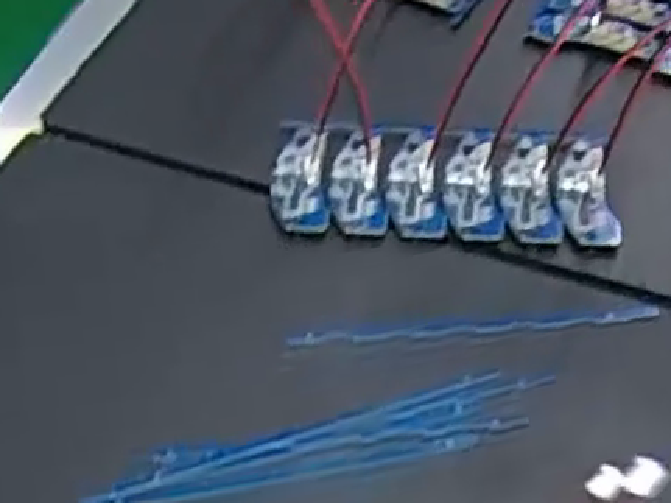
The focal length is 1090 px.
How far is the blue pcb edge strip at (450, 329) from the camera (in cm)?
46.8
